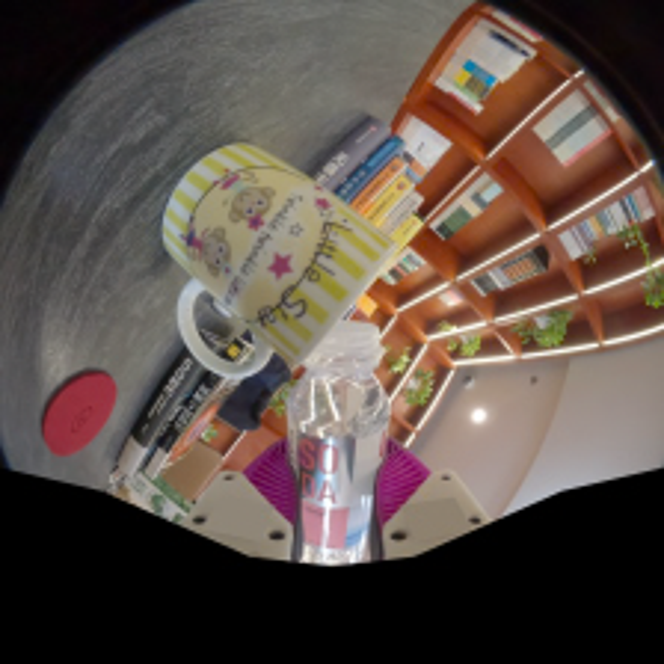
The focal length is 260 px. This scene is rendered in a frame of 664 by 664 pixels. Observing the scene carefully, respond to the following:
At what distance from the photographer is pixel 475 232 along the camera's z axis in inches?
55.00

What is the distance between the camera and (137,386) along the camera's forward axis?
170 mm

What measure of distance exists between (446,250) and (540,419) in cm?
139.8

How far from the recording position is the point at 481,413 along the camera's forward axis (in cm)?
186.5

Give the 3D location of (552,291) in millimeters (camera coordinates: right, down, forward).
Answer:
(1325, -233, 1114)

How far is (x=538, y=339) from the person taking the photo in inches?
51.01

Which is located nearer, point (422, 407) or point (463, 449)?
point (463, 449)

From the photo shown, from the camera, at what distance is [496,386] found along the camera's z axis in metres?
1.919

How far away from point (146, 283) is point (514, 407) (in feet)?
7.232

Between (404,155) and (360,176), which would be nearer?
(360,176)

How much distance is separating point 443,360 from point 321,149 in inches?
102.45

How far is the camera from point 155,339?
0.510 feet

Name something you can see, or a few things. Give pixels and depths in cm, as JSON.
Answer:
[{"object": "white loop handle", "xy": [214, 321], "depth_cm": 23.7}]

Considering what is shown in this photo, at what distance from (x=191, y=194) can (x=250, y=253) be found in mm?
41

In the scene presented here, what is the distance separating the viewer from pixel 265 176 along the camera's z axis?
88 millimetres

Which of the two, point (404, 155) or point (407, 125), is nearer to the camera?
point (407, 125)

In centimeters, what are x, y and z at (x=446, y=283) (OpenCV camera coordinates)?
(77.8, -32.8, 165.6)

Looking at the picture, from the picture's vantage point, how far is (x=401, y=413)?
242.8cm
